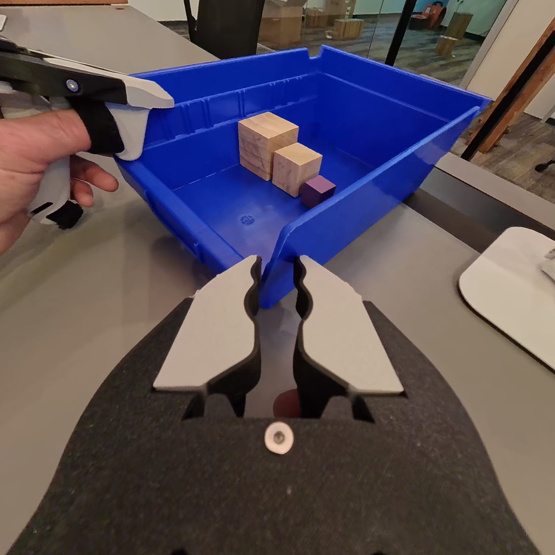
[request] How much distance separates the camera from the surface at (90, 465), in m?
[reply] approximately 0.048 m
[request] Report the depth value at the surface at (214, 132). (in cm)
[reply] approximately 26.0 cm
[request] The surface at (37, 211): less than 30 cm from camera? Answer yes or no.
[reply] yes
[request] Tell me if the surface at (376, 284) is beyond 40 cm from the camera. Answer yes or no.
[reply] no
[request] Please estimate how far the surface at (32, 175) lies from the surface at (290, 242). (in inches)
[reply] approximately 7.0 in
